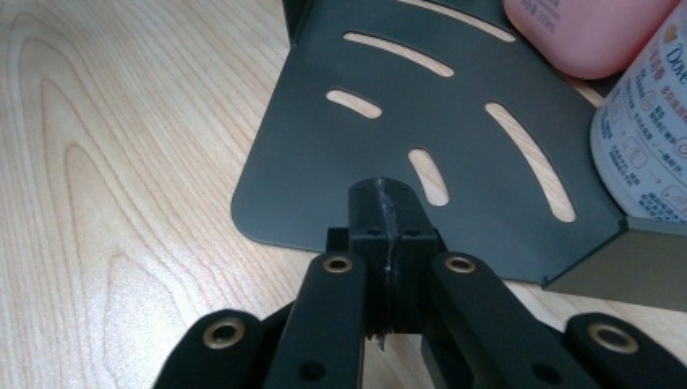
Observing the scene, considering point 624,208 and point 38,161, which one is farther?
point 38,161

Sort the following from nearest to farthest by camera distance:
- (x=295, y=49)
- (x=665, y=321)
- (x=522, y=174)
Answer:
(x=665, y=321)
(x=522, y=174)
(x=295, y=49)

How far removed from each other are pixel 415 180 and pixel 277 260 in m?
0.05

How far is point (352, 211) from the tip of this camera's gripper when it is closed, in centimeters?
2.8

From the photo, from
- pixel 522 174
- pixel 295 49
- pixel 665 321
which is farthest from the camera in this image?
pixel 295 49

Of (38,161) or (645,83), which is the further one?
(38,161)

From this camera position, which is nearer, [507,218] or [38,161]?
[507,218]

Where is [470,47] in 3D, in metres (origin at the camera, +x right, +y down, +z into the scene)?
(0.059, -0.068, 0.161)

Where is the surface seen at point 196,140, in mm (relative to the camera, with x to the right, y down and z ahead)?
(-58, -22, 139)

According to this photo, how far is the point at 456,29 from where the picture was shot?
168mm

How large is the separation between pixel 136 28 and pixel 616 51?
21.4 centimetres

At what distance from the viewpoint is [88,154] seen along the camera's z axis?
13.8 cm

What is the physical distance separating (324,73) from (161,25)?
0.10 metres

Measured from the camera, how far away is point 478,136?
13.4cm

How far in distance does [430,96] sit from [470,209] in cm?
5.4

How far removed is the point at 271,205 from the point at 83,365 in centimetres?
6.9

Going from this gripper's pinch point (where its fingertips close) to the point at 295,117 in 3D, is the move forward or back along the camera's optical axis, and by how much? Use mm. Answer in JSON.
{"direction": "forward", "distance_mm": 30}

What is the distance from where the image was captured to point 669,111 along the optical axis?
0.306 ft

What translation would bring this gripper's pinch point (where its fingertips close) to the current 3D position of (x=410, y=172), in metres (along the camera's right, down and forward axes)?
(0.016, -0.016, 0.014)

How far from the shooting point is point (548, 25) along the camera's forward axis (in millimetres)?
142

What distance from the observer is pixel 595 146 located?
0.12 m

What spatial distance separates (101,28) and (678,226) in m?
0.24

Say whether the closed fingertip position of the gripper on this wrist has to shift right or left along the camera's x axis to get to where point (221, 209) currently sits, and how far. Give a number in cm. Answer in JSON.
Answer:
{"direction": "left", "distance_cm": 5.1}

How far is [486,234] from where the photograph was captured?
0.11m

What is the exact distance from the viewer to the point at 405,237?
2.98 inches

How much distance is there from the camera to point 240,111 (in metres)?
0.15

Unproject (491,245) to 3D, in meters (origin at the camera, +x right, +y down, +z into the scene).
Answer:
(0.047, 0.016, 0.110)
